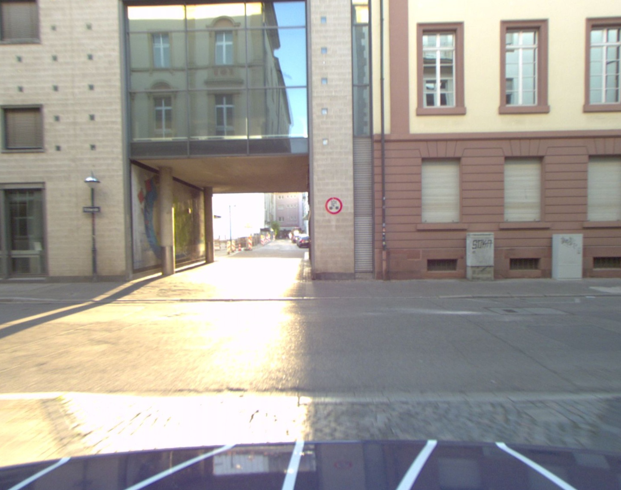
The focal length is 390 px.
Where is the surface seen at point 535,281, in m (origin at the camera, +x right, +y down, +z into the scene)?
(7.29, 1.20, 12.98)

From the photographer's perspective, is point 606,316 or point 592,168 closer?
point 606,316

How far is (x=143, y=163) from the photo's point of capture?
532 inches

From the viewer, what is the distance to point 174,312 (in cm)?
937

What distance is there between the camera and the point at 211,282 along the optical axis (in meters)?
13.6

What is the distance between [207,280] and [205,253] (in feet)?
29.1

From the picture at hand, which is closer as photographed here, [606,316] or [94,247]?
[606,316]

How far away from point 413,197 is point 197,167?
7913mm

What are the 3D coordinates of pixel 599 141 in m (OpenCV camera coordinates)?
(9.24, -3.34, 12.86)

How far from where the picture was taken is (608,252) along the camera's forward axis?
13.0 meters

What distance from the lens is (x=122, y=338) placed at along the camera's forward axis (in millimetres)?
7013

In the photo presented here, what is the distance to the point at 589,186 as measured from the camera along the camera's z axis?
13.0 meters

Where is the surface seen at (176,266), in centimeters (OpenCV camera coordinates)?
(-623, 100, 1776)

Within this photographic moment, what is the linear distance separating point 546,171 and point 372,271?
647 centimetres

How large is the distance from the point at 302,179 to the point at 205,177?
14.8 ft

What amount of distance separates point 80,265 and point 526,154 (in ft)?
50.5

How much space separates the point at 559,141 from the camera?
12.8 metres

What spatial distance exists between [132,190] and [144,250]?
2.29m

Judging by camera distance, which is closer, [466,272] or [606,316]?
[606,316]

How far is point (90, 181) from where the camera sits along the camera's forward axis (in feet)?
40.4

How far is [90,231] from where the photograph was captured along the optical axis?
1292 centimetres
